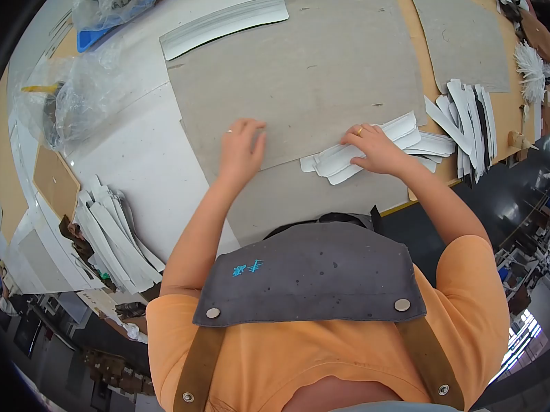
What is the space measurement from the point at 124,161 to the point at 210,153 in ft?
0.733

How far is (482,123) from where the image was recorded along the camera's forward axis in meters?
0.357

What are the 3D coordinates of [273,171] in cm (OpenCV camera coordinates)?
(-0.3, -7.3, 45.0)

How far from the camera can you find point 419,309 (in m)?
0.132

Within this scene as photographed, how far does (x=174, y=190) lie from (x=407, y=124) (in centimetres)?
56.0

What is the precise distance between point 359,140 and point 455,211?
0.216 m

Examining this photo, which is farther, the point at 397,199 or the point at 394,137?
the point at 397,199

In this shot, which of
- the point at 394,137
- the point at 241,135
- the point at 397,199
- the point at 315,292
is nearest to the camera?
the point at 315,292

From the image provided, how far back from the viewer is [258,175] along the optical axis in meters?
0.454

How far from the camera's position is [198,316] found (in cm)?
18.3

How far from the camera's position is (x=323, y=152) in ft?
1.402

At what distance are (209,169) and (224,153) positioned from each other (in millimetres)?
110

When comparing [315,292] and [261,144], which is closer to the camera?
[315,292]

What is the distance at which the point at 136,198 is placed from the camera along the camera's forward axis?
44.6cm

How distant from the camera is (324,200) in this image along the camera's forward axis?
1.530ft

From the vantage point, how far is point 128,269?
0.473 meters

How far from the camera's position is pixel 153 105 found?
13.91 inches

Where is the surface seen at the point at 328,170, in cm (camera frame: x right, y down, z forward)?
(11.5, -7.7, 44.1)

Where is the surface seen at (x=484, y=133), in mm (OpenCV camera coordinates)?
(637, -219, 374)

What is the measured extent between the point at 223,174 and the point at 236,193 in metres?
0.038

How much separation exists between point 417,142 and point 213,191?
456 millimetres

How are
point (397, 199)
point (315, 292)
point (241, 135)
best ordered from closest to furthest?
point (315, 292), point (241, 135), point (397, 199)

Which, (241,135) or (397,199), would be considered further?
(397,199)
